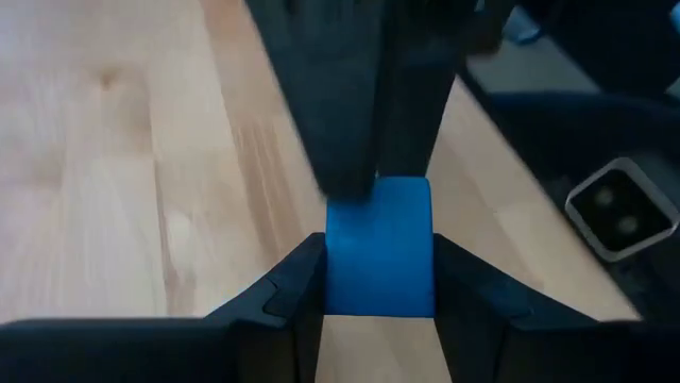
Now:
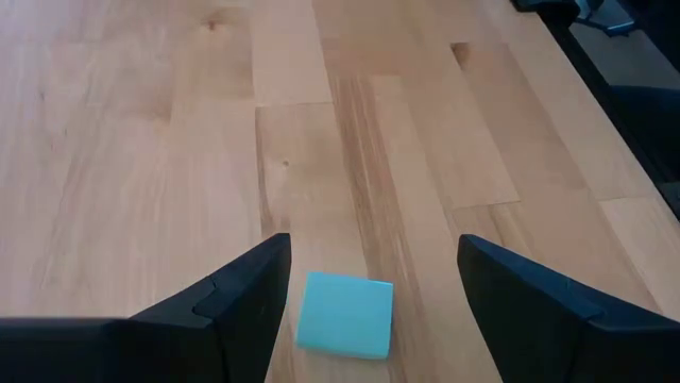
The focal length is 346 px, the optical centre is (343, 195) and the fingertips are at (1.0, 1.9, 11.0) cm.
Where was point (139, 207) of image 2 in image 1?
[27, 282]
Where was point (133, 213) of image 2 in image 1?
[19, 289]
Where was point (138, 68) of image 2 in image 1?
[24, 135]
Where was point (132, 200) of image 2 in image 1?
[18, 275]
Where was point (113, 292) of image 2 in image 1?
out of view
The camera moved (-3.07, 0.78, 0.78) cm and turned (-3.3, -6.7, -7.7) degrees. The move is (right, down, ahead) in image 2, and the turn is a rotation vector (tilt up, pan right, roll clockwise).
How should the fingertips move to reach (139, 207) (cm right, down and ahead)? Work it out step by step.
Match in image 1: (27, 282)
Lens distortion: small
Without the rotation = (27, 282) rotated by (3.3, 6.7, 7.7) degrees = (90, 218)
Disparity in x = 90 - 139 = -49 px
Pixels from centre = 90 - 343 = -253 px
Depth = (focal length × move right - pixels from centre × move ahead) / disparity = (346 × (-3.07) - (-253) × 0.78) / (-49) = (-1062.22 - (-197.34)) / (-49) = -864.88 / (-49) = 17.7 cm
Right of the camera ≈ -10.6 cm
Down from the camera ≈ 0.7 cm
From the fingertips = (right, down, depth) - fingertips = (-10.6, 0.7, 17.7) - (1.0, 1.9, 11.0) = (-11.6, -1.2, 6.7) cm
Between the fingers? no
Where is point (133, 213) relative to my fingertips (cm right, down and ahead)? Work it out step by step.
Match in image 1: (19, 289)
Lens distortion: small
Without the rotation = (19, 289) rotated by (3.3, 6.7, 7.7) degrees = (83, 223)
Disparity in x = 83 - 133 = -50 px
Pixels from centre = 83 - 343 = -260 px
Depth = (focal length × move right - pixels from centre × move ahead) / disparity = (346 × (-3.07) - (-260) × 0.78) / (-50) = (-1062.22 - (-202.8)) / (-50) = -859.42 / (-50) = 17.2 cm
Right of the camera = (x - centre x) × depth / focal length = (133 - 343) × 17.2 / 346 = -10.4 cm
Down from the camera = (y - centre y) × depth / focal length = (213 - 195) × 17.2 / 346 = 0.9 cm
From the fingertips = (right, down, depth) - fingertips = (-10.4, 0.9, 17.2) - (1.0, 1.9, 11.0) = (-11.4, -1.0, 6.2) cm
Between the fingers? no
